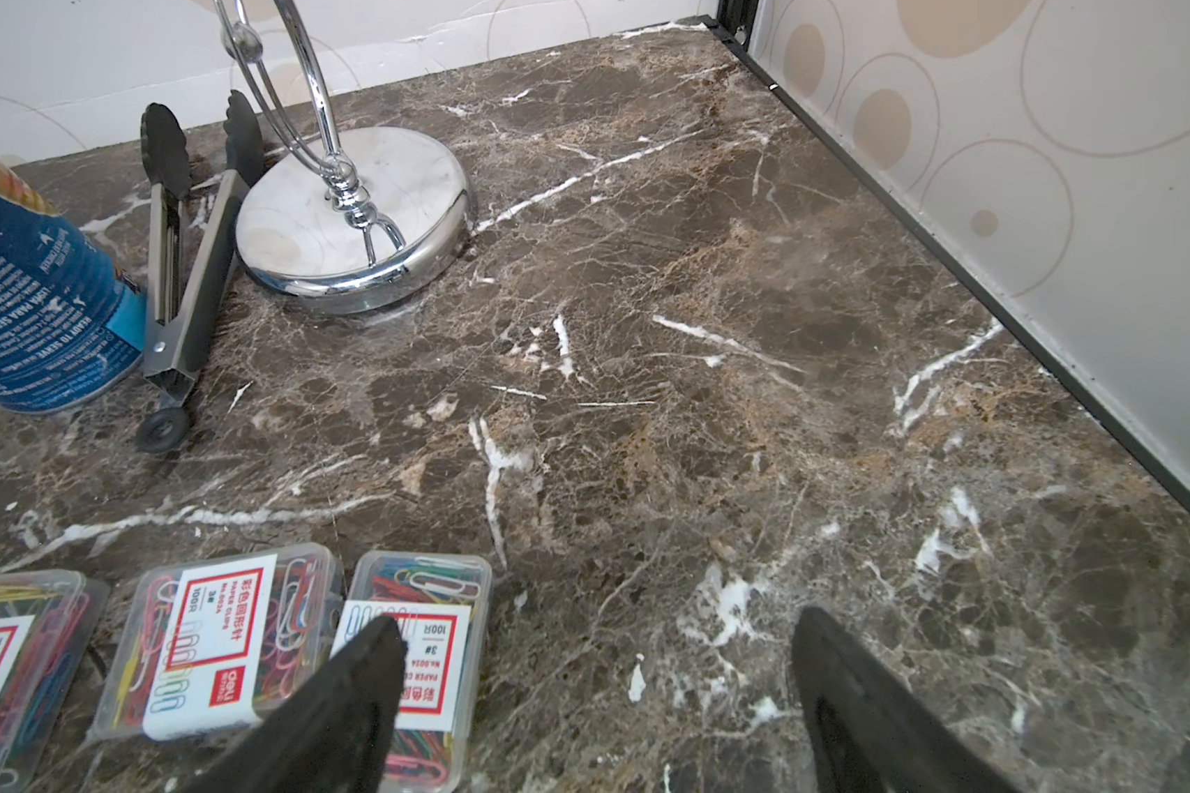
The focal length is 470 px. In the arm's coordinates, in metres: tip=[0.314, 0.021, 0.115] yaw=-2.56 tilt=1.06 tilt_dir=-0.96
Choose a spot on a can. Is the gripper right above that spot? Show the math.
Can: at (68, 335)
Going straight down, the gripper lands at: (613, 675)
Error right in the picture ≈ -0.262 m
Error up in the picture ≈ 0.127 m
Picture right, in the arm's axes = (cos(yaw), sin(yaw)) = (cos(-2.56), sin(-2.56)) = (-0.836, -0.549)
Picture up, in the arm's axes = (-sin(yaw), cos(yaw)) = (0.549, -0.836)
Move = error right × picture right + error up × picture up = -0.262 × (-0.836, -0.549) + 0.127 × (0.549, -0.836) = (0.289, 0.038) m
Target = tip + move = (0.314, 0.021) + (0.289, 0.038) = (0.603, 0.059) m
Length of the move = √(0.289² + 0.038²) = 0.291 m
Lined up (within 0.02 m)? 0.291 ≥ 0.02, so no
